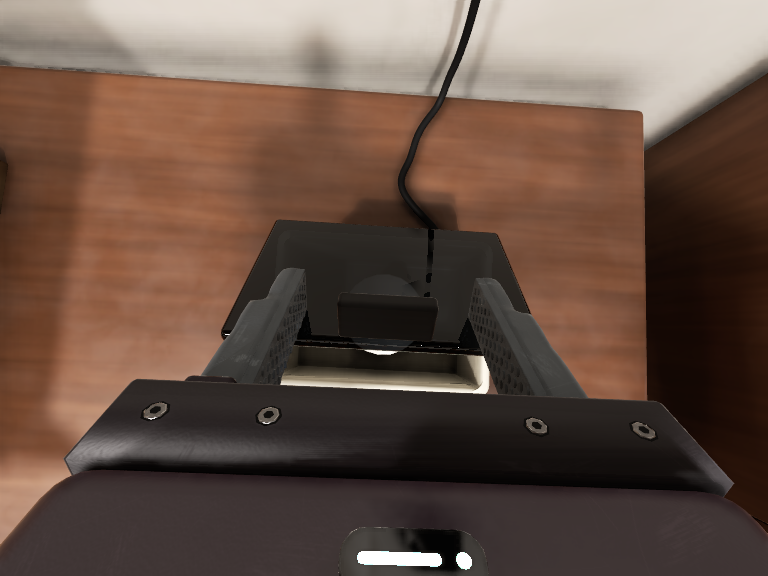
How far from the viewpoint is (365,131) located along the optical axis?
32.3 centimetres

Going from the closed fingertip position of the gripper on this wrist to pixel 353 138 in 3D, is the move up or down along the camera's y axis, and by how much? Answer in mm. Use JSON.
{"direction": "up", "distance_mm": 133}

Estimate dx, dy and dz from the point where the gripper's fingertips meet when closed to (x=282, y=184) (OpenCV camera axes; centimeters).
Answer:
(-9.0, -9.1, 15.3)

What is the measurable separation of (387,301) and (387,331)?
0.014m

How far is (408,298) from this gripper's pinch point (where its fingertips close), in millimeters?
19

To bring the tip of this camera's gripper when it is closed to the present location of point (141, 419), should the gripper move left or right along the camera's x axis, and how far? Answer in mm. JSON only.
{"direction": "left", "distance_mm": 46}

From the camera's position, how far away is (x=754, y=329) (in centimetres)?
31.5

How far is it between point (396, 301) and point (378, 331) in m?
0.016

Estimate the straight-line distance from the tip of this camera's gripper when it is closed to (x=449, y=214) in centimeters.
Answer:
17.7

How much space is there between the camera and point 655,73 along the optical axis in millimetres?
331

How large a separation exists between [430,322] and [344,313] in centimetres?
3.4

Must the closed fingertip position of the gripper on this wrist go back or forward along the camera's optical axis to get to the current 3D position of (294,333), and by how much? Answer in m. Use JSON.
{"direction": "back", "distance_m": 0.021}

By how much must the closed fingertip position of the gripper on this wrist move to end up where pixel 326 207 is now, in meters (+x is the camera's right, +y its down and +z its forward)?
(-0.052, -0.071, 0.152)

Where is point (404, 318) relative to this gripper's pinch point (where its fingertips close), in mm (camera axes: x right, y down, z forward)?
(6, 10, -18)

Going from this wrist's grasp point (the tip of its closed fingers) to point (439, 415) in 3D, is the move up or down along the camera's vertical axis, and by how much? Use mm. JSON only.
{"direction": "down", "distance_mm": 22}

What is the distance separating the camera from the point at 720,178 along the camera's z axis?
355 mm

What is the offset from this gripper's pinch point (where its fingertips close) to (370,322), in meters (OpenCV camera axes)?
(-0.008, 0.012, -0.016)

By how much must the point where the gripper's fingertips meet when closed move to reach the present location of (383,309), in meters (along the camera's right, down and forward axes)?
(-0.003, 0.006, -0.021)

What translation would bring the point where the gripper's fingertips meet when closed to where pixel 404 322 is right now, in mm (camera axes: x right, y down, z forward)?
(6, 12, -16)

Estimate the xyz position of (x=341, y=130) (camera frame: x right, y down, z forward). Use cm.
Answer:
(-3.7, -13.8, 32.3)
